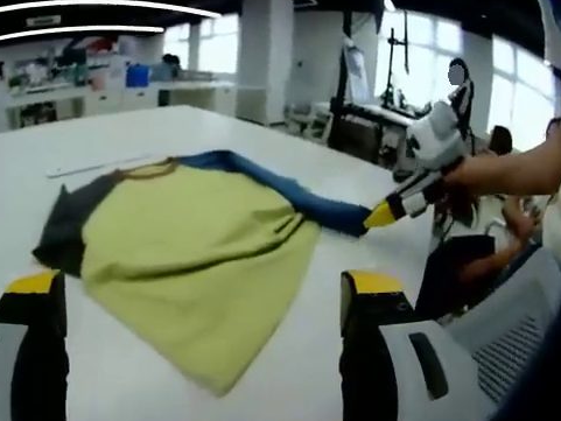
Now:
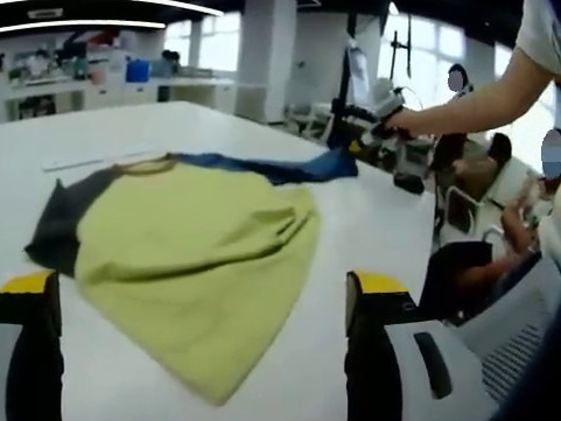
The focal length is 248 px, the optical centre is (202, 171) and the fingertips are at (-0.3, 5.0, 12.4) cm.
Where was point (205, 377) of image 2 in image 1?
[207, 370]
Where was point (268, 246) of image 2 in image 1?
[267, 244]
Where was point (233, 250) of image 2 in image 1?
[234, 248]
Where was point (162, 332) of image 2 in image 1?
[166, 328]
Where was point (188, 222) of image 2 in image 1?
[189, 222]
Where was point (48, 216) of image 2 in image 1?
[54, 220]
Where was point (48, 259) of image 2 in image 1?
[55, 261]
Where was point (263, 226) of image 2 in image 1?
[261, 225]
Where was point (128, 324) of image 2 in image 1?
[133, 321]
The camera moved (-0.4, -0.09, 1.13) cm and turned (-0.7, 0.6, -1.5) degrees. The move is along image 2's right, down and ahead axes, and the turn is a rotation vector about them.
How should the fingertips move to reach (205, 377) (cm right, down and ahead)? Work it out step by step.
Match in image 1: (207, 370)
Lens distortion: too large to triangulate
Depth by eye ≈ 13.6 cm
Right of the camera ≈ 0.2 cm
Down from the camera ≈ 15.2 cm
Offset = (right, down, depth) - fingertips = (0.2, 15.2, 13.6) - (-0.3, 5.0, 12.4) = (0.5, 10.2, 1.2) cm
Between the fingers? no
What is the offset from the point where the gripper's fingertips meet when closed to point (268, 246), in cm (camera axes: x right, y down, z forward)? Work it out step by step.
Match in image 1: (267, 244)
Lens distortion: small
Without the rotation = (267, 244) rotated by (0.7, -0.6, 1.5) degrees = (262, 242)
Disparity in x = 262 - 268 = -6 px, too small to triangulate
Depth by eye ≈ 27.5 cm
Right of the camera ≈ 7.8 cm
Down from the camera ≈ 8.8 cm
Offset = (right, down, depth) - fingertips = (7.8, 8.8, 27.5) - (-0.3, 5.0, 12.4) = (8.1, 3.8, 15.1) cm
Between the fingers? no
